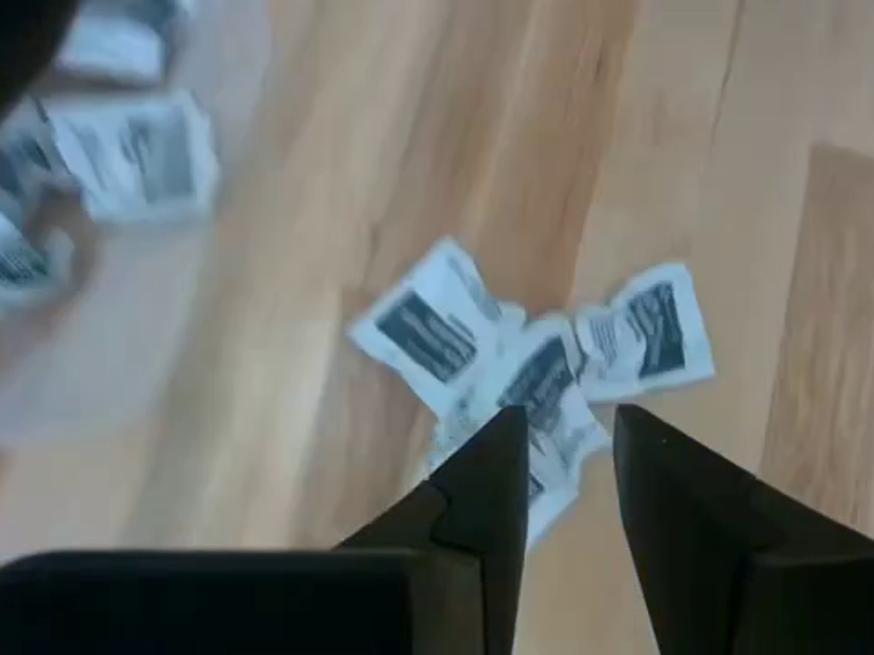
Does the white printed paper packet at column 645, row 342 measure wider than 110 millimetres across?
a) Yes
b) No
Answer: b)
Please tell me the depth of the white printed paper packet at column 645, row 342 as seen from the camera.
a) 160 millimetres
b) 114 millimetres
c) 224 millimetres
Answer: c)
